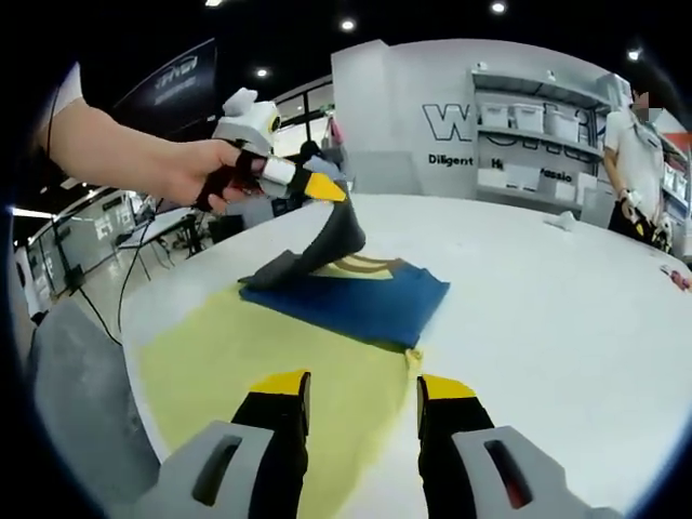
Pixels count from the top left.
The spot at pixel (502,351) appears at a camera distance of 20.5 cm.
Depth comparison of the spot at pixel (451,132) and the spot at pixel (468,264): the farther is the spot at pixel (451,132).
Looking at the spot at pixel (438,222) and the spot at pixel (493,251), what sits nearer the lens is the spot at pixel (493,251).
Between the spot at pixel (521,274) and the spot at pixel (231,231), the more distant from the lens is the spot at pixel (231,231).
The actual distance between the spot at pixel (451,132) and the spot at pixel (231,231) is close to 279.0 cm.
